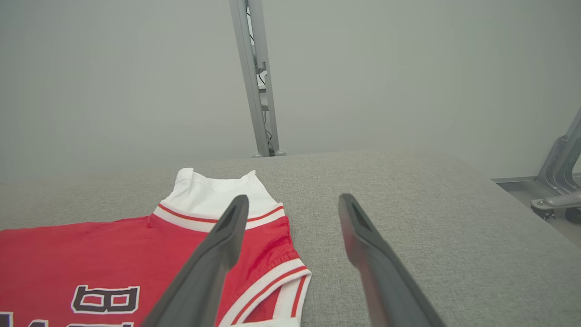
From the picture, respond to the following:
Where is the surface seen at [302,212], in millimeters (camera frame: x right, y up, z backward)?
(14, -36, -258)

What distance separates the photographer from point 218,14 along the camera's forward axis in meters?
0.518

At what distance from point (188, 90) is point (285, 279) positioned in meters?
0.600

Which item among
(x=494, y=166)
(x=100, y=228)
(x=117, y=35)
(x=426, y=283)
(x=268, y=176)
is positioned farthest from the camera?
(x=494, y=166)

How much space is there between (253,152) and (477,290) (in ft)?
2.019

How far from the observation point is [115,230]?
0.246 m

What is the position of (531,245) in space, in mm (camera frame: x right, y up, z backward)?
(234, -63, -205)

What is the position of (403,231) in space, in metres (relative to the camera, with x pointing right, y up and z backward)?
(0.117, -0.052, -0.229)

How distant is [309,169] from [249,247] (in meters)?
0.180

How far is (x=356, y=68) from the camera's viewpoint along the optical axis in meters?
0.581

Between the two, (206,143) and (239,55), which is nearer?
(239,55)

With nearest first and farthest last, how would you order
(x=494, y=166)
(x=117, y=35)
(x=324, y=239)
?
(x=324, y=239), (x=117, y=35), (x=494, y=166)

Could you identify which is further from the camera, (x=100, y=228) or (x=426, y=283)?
(x=100, y=228)

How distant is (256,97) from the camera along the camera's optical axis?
2.042ft

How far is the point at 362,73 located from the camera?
0.586 m

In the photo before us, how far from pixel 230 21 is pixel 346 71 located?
0.310m

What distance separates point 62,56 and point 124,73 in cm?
16.2

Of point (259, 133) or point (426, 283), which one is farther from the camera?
point (259, 133)

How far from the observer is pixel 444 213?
0.819ft

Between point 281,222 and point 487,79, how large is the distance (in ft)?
2.354

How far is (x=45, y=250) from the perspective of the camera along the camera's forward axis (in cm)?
23.1

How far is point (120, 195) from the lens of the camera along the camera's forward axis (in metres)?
0.329

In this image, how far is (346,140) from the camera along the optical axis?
0.687 metres
